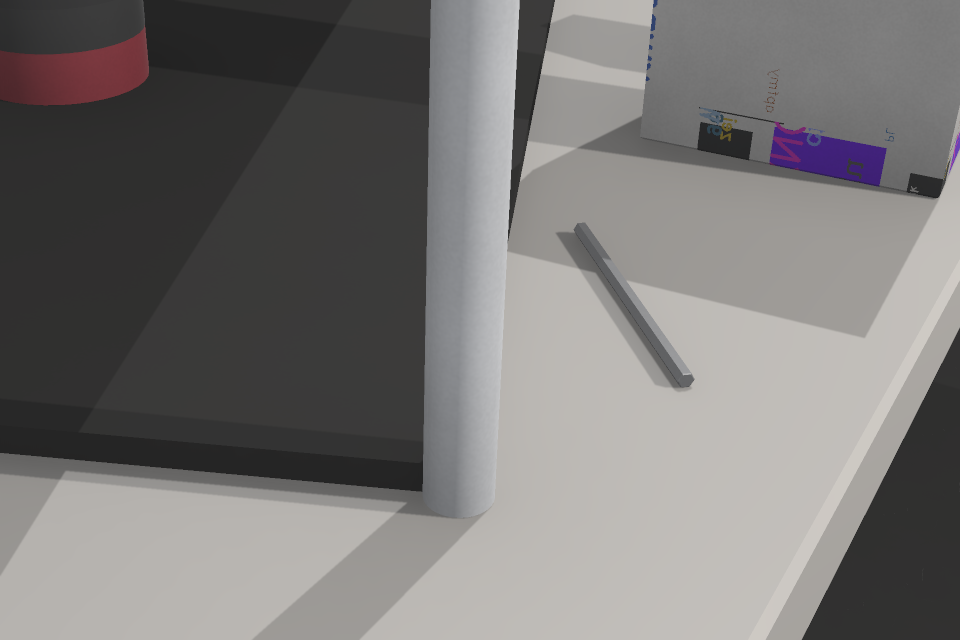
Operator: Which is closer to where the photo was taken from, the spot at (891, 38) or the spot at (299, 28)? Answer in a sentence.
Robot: Measured from the camera, the closer of the spot at (891, 38) and the spot at (299, 28) is the spot at (891, 38).
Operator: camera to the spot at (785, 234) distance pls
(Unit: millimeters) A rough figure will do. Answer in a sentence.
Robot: The estimated depth of the spot at (785, 234) from the camera is 345mm.
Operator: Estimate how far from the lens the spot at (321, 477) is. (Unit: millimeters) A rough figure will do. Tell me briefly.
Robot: The spot at (321, 477) appears at a camera distance of 248mm.
